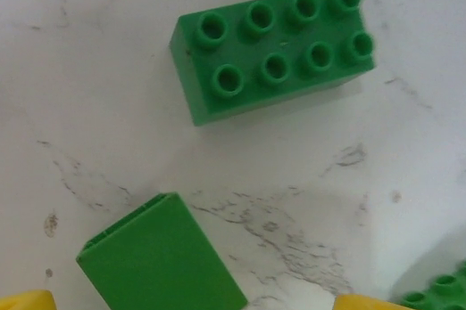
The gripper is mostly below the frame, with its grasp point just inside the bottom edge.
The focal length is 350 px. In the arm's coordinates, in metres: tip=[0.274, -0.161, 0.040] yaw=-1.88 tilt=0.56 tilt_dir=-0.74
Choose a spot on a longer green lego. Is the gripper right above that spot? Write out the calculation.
Longer green lego: at (273, 51)
Spot straight below the gripper: (193, 309)
Gap right in the image ~ 0.027 m
Gap up in the image ~ 0.076 m
Image right, in the arm's axes = (cos(yaw), sin(yaw)) = (cos(-1.88), sin(-1.88)) = (-0.304, -0.953)
Image up, in the arm's axes = (-sin(yaw), cos(yaw)) = (0.953, -0.304)
Move = gap right * image right + gap up * image up = 0.027 * (-0.304, -0.953) + 0.076 * (0.953, -0.304) = (0.064, -0.049) m
New position = tip + move = (0.274, -0.161) + (0.064, -0.049) = (0.338, -0.210) m
Distance to move = sqrt(0.064**2 + (-0.049)**2) = 0.081 m
Lined up (within 0.02 m)? 0.081 >= 0.02, so no
